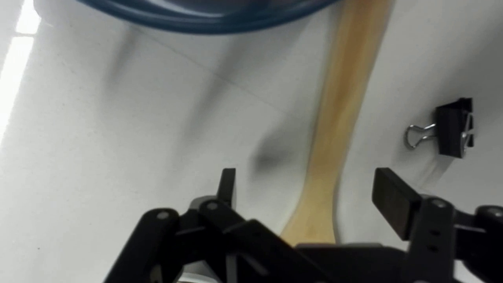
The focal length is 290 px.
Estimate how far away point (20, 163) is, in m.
0.17
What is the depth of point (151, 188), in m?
0.19
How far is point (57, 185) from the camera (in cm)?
18.0
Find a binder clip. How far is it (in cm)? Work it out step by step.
Position in the image: (451, 128)
Endpoints: (406, 129), (473, 127)
Span in the image = √((473 − 406)² + (129 − 127)²) = 67 px
Physical span ≈ 4.1 cm
Depth = focal length × physical span ÷ span in the image = 290 × 4.1 ÷ 67 = 17.7 cm
